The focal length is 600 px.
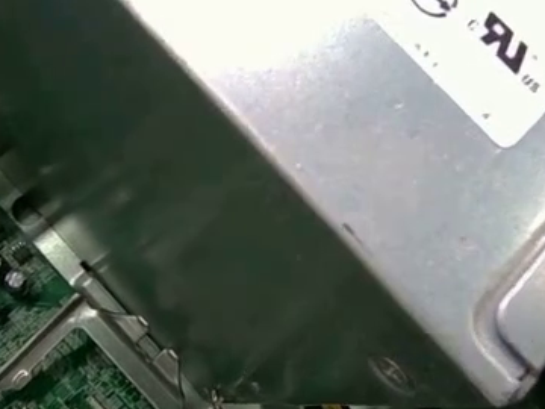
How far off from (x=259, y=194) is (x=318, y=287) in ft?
0.041

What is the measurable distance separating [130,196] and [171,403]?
0.327 ft

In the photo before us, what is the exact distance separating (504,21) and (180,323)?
0.324ft

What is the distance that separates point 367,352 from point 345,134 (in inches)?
1.01

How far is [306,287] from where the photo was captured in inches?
2.68

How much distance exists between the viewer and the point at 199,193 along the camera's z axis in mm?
74

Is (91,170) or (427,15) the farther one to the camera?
(91,170)

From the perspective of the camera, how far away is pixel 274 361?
100 mm

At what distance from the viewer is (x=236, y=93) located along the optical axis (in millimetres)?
56

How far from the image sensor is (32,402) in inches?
6.62

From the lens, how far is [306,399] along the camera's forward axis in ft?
0.328

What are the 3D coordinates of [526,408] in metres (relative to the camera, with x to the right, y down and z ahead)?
(0.093, 0.075, 0.222)

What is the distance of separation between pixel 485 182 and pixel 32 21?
60mm

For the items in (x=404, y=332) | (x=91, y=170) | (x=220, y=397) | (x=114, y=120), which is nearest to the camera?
(x=404, y=332)

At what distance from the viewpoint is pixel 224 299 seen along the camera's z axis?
0.098 metres

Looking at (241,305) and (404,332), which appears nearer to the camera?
(404,332)

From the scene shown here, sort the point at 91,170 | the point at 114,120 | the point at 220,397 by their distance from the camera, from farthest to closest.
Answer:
1. the point at 220,397
2. the point at 91,170
3. the point at 114,120

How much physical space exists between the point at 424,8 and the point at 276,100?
2.0 centimetres

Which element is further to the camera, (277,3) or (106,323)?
(106,323)

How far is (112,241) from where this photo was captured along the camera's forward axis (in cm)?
13.5

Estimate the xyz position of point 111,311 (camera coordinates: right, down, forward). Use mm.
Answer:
(-51, 33, 183)

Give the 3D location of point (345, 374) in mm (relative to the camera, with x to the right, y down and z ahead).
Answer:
(10, 22, 78)

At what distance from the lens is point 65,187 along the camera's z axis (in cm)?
13.5
